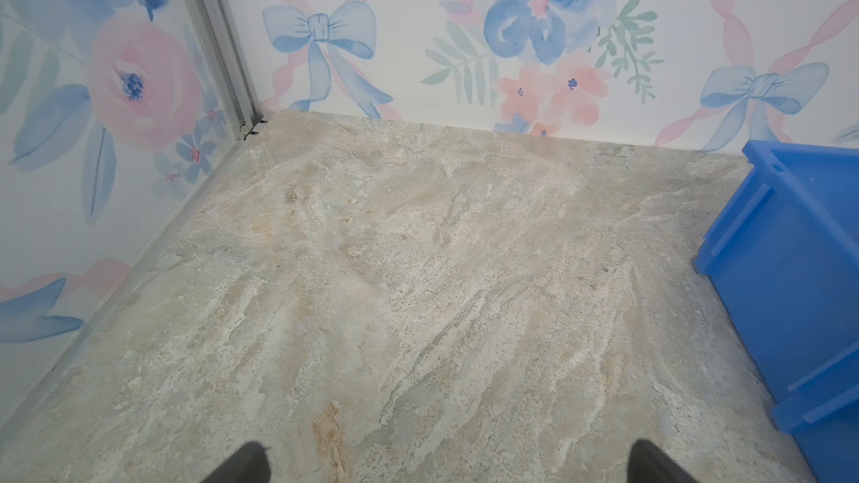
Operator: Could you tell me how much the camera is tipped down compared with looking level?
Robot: 46 deg.
